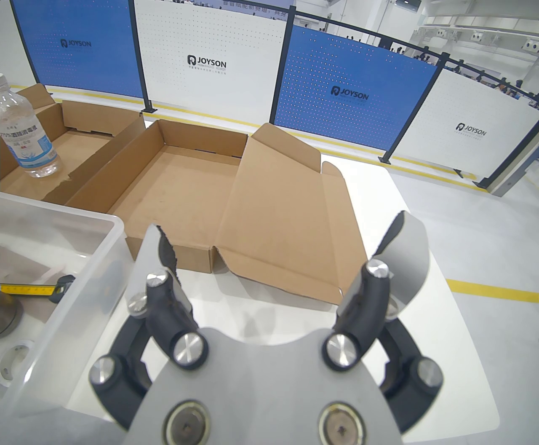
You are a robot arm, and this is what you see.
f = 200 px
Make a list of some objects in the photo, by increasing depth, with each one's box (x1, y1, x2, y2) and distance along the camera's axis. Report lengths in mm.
1. open cardboard box: [67, 120, 366, 304], 348 mm
2. open cardboard box: [0, 84, 145, 204], 466 mm
3. white partition panel: [136, 0, 286, 124], 2006 mm
4. blue partition panel: [275, 26, 435, 150], 2031 mm
5. white partition panel: [395, 70, 539, 177], 2053 mm

